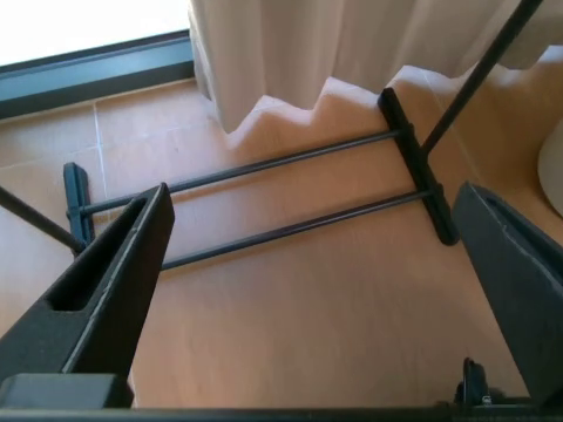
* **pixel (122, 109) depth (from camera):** 96 cm
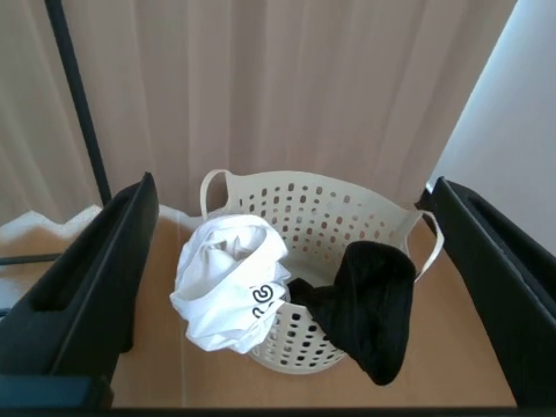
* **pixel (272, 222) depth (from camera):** 100 cm
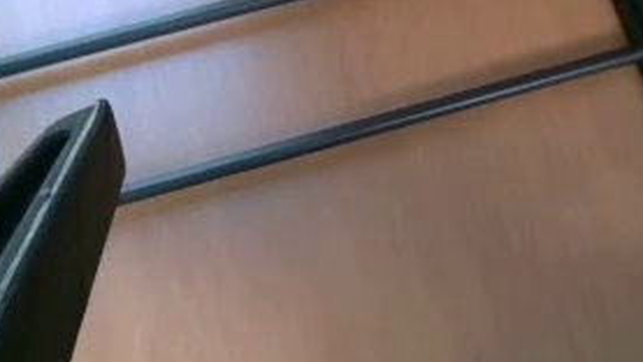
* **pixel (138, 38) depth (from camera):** 81 cm
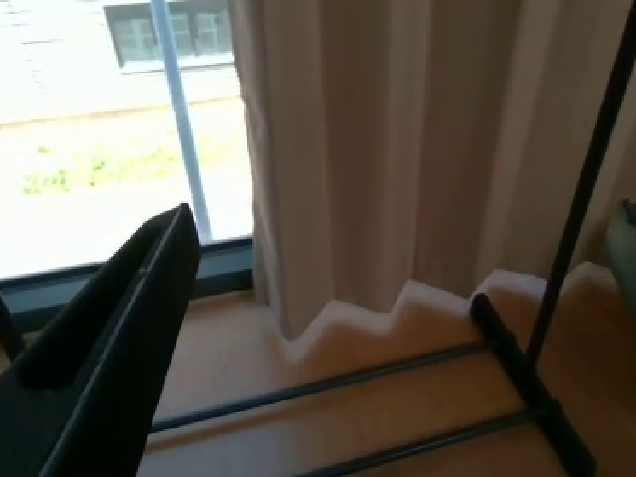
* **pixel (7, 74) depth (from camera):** 97 cm
